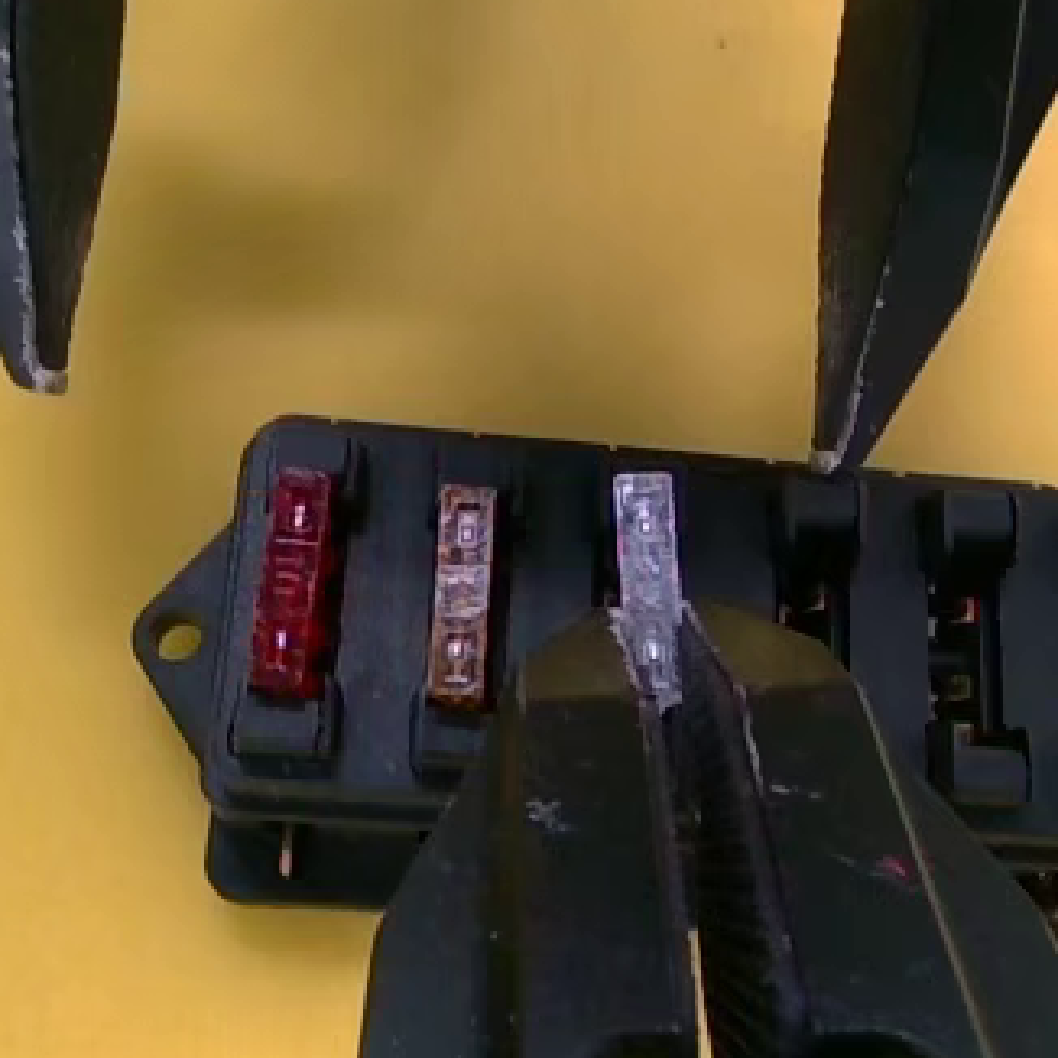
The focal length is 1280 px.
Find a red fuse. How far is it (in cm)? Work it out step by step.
Location: (296, 582)
Opposite edges: (288, 699), (308, 473)
Apparent span = sqrt((308 - 288)^2 + (699 - 473)^2) = 227 px
Actual span ≈ 2.1 cm
Distance from the camera = focal length * actual span / apparent span = 1280 * 2.1 / 227 = 11.8 cm
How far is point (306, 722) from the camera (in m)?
0.11
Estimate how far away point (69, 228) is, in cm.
11.6
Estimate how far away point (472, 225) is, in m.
0.16
